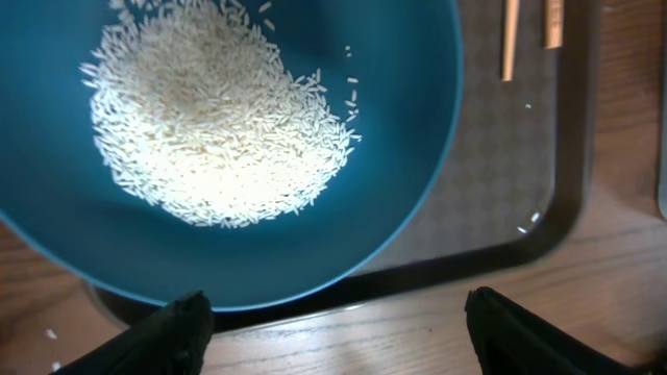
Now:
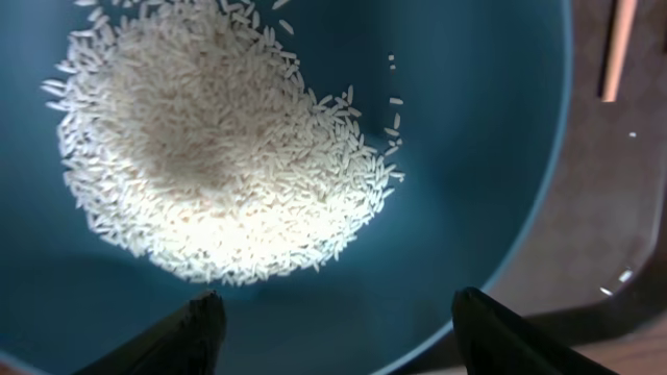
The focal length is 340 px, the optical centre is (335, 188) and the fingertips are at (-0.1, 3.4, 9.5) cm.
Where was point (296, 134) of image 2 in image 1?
[278, 105]
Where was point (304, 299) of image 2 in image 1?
[288, 234]
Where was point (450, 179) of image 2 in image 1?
[394, 135]
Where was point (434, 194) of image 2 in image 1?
[383, 148]
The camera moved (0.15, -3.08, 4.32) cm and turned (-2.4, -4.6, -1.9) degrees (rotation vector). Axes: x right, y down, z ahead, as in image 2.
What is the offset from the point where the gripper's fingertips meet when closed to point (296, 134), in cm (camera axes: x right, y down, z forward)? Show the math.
Match in image 1: (278, 105)
Lens distortion: small
Without the rotation = (278, 105) rotated by (2.4, 4.6, 1.9) degrees = (308, 89)
Parallax in y = 89 − 134 = -45 px
Pixels from centre = 89 − 188 = -99 px
Depth = (focal length × move down − pixels from centre × move ahead) / parallax = (340 × (-3.08) − (-99) × 4.32) / (-45) = (-1047.2 − (-427.68)) / (-45) = -619.52 / (-45) = 13.8 cm
Right of the camera = (x − centre x) × depth / focal length = (296 − 335) × 13.8 / 340 = -1.6 cm
Down from the camera = (y − centre y) × depth / focal length = (134 − 188) × 13.8 / 340 = -2.2 cm
Offset = (right, down, depth) − fingertips = (-1.6, -2.2, 13.8) − (-0.1, 3.4, 9.5) = (-1.5, -5.6, 4.3) cm
If I closed now, would that point be between the fingertips? no
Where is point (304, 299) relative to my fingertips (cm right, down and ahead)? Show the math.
Match in image 1: (288, 234)
Lens distortion: small
Without the rotation = (288, 234) rotated by (2.4, 4.6, 1.9) degrees = (314, 218)
Parallax in y = 218 − 299 = -81 px
Pixels from centre = 218 − 188 = 30 px
Depth = (focal length × move down − pixels from centre × move ahead) / parallax = (340 × (-3.08) − 30 × 4.32) / (-81) = (-1047.2 − 129.6) / (-81) = -1176.8 / (-81) = 14.5 cm
Right of the camera = (x − centre x) × depth / focal length = (304 − 335) × 14.5 / 340 = -1.3 cm
Down from the camera = (y − centre y) × depth / focal length = (299 − 188) × 14.5 / 340 = 4.7 cm
Offset = (right, down, depth) − fingertips = (-1.3, 4.7, 14.5) − (-0.1, 3.4, 9.5) = (-1.2, 1.3, 5.0) cm
If I closed now, would that point be between the fingertips? no
